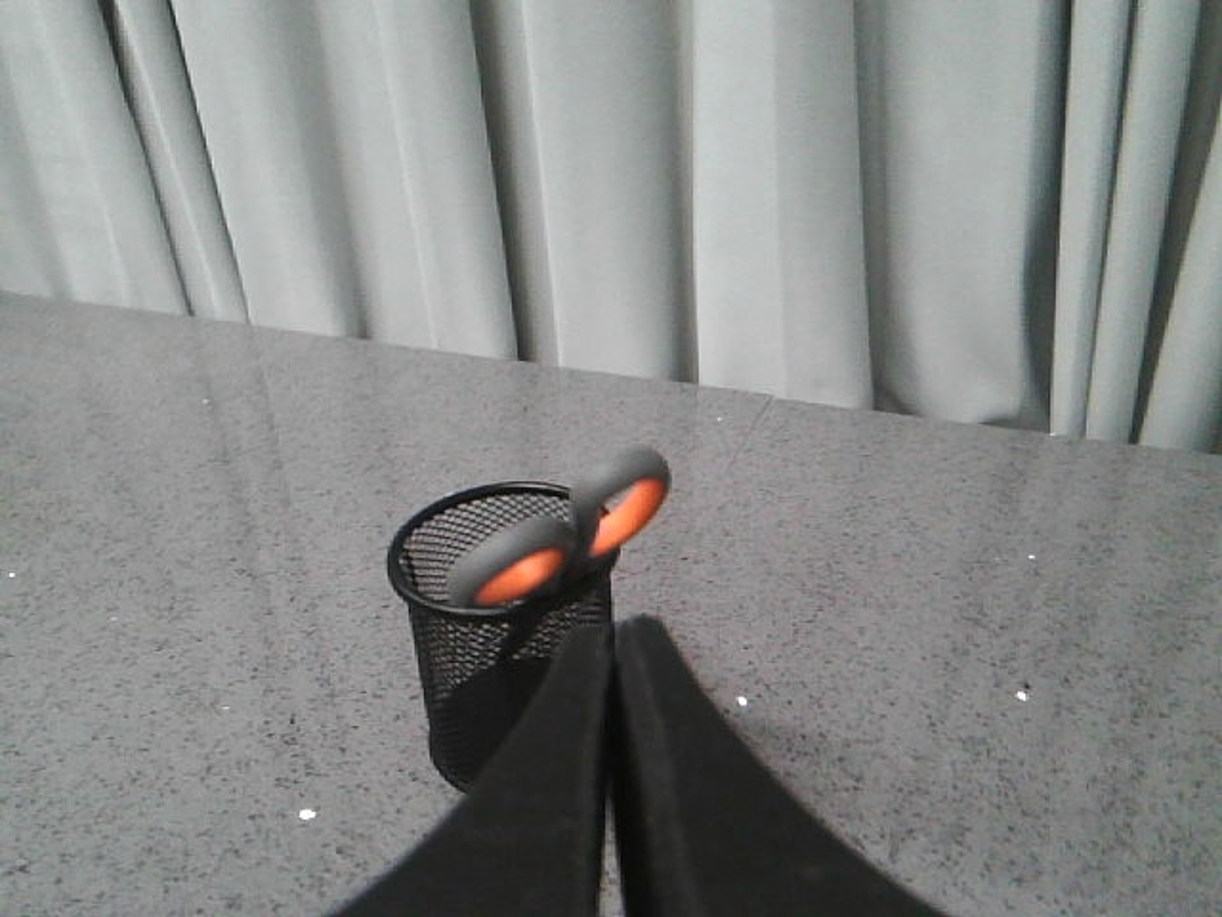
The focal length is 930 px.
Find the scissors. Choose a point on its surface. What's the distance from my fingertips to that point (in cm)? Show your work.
Where the fingertips would meet: pixel (623, 692), depth ≈ 11.7 cm
Scissors: pixel (537, 554), depth ≈ 29.8 cm
Forward = object depth − fingertip depth = 29.8 − 11.7 = 18.1 cm
Right of the fingertips ≈ -2.7 cm
Down from the fingertips ≈ 0.5 cm
Straight-line distance = √(forward² + right² + down²) = √(18.1² + (-2.7)² + 0.5²) = 18.3 cm
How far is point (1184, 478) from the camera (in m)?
0.55
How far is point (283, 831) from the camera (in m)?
0.36
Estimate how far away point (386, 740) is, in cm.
40.1
